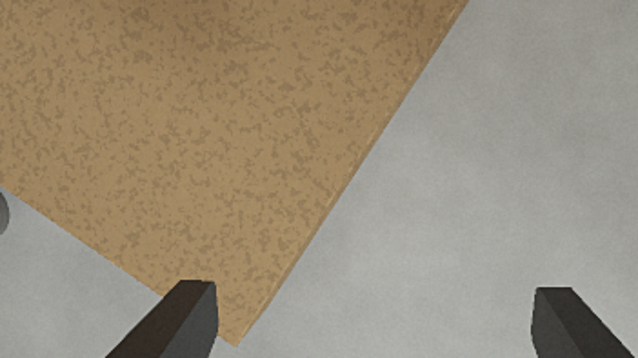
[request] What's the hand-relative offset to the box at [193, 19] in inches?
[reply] left by 2.5, up by 2.1, forward by 3.9
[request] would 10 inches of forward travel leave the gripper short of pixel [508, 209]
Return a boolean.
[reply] False
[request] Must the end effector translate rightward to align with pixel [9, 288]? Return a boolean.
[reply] False
